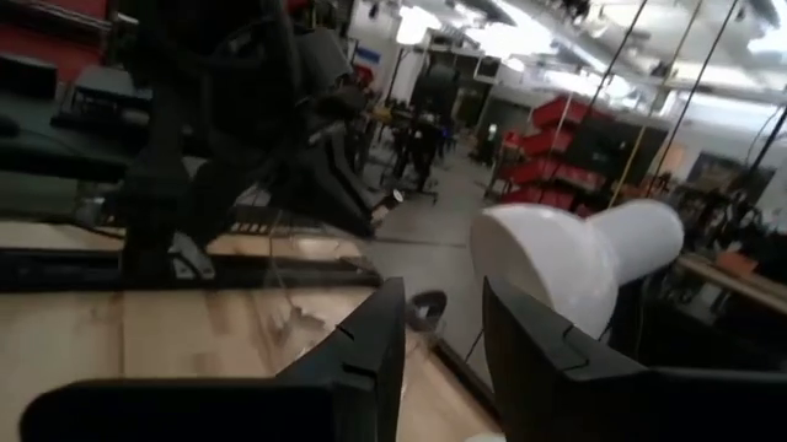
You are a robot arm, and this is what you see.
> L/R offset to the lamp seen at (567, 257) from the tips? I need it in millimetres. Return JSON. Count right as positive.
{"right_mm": 102}
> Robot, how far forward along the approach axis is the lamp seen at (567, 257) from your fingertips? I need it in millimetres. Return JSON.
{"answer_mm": 144}
